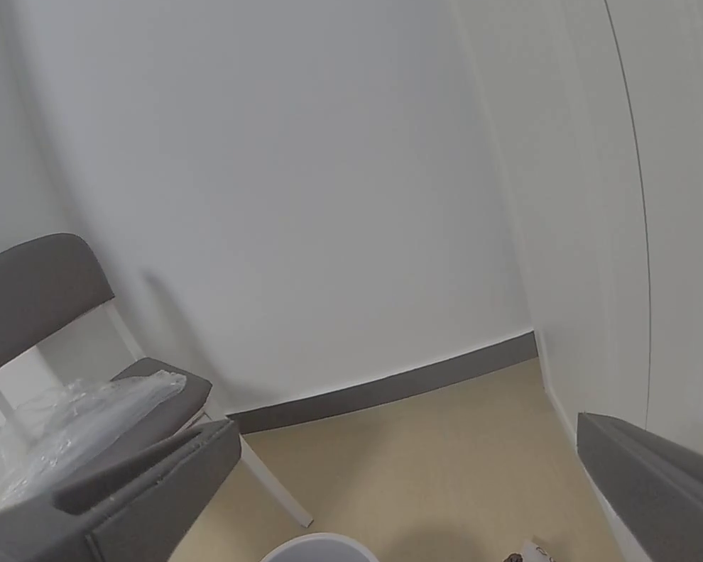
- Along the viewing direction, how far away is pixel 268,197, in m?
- 0.811 meters
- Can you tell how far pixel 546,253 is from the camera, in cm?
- 41.3 centimeters
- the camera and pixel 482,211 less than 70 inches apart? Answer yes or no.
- Yes
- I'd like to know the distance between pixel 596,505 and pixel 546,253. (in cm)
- 52.0 centimeters
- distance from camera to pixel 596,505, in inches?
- 21.2 inches
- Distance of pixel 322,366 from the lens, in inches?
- 39.5 inches
